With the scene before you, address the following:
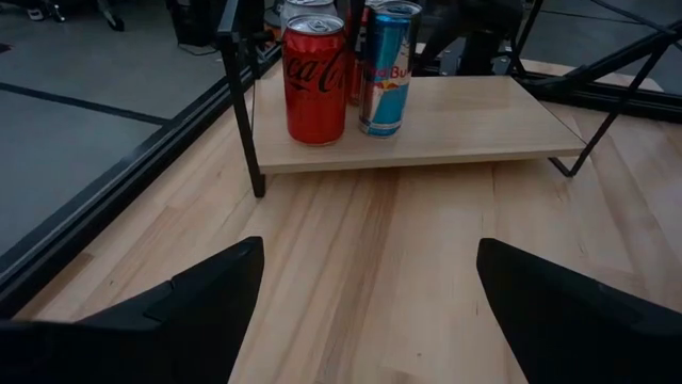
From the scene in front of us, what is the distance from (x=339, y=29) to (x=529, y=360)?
1.002 feet

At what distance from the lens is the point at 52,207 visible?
1.513 m

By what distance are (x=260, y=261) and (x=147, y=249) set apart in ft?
0.927

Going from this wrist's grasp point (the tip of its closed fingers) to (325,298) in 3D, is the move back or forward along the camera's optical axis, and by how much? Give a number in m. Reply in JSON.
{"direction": "forward", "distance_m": 0.194}

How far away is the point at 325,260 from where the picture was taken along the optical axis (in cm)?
33.3

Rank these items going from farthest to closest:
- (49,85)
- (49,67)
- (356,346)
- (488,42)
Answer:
(49,67)
(49,85)
(488,42)
(356,346)

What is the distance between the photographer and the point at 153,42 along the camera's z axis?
2.868 metres

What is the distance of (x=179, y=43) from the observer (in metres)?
2.886

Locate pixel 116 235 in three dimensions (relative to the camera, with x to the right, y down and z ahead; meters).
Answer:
(-0.226, 0.040, 0.342)

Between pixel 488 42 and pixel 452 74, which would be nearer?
pixel 488 42

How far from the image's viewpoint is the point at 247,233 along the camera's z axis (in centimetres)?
35.3

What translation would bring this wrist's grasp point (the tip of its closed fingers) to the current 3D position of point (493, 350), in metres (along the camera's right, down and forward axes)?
(0.112, 0.106, 0.168)

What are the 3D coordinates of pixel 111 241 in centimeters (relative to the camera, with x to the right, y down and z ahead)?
(-22.8, 4.6, 33.6)

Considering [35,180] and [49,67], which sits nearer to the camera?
[35,180]

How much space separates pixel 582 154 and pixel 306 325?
391 millimetres

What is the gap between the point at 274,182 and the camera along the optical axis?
41.0cm

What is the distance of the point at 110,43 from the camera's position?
9.199 ft

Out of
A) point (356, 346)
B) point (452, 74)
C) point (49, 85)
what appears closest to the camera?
point (356, 346)

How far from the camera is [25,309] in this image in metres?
0.280

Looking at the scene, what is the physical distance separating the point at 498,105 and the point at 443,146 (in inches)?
5.85

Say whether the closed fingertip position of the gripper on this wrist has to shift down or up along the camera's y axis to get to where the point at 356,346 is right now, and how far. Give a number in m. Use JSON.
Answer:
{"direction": "down", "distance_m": 0.101}

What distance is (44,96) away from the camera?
2.178 meters

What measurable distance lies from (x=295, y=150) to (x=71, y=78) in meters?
2.802

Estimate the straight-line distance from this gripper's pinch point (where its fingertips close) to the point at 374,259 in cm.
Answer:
23.2

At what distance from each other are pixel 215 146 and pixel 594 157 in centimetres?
52.5

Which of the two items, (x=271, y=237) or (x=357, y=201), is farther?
(x=357, y=201)

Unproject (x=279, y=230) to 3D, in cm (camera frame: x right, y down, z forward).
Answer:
(-6.6, 3.7, 35.8)
